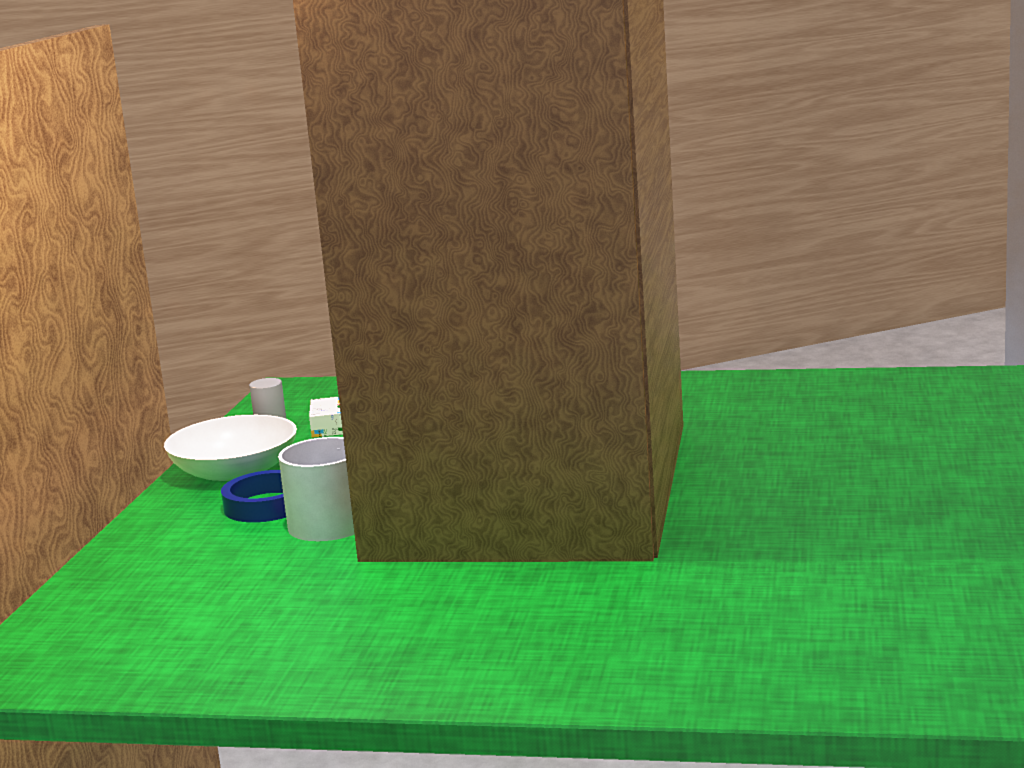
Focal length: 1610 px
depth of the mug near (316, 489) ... 1.7 meters.
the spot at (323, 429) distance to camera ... 2.0 meters.
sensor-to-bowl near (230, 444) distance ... 1.9 meters.
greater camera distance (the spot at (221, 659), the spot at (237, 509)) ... The spot at (237, 509).
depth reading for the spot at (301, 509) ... 1.7 meters.
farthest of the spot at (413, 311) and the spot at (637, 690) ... The spot at (413, 311).
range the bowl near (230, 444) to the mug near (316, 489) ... 0.3 meters.
